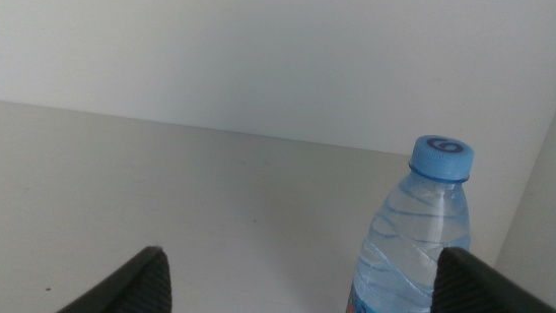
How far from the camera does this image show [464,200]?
0.829 ft

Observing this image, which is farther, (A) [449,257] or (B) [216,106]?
(B) [216,106]

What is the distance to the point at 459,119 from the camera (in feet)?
2.058

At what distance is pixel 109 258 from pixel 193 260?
0.068 metres

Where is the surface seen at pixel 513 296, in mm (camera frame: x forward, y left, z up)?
(89, -45, -27)

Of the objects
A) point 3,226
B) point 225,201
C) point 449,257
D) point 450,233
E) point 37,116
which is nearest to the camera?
point 449,257

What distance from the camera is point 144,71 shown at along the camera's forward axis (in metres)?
0.627

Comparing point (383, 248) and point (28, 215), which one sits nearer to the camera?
point (383, 248)

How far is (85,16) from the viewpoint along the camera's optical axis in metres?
0.596

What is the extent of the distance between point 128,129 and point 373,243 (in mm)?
436

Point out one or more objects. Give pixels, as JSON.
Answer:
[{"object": "water bottle", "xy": [414, 256]}]

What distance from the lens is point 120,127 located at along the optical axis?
0.608m

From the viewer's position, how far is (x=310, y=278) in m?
0.388

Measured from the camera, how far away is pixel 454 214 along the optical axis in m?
0.246

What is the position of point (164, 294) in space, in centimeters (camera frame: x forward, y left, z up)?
(11.1, 2.7, -3.3)

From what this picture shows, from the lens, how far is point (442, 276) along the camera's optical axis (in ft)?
0.367

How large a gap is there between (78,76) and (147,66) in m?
0.099

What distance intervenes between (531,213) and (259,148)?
0.378m
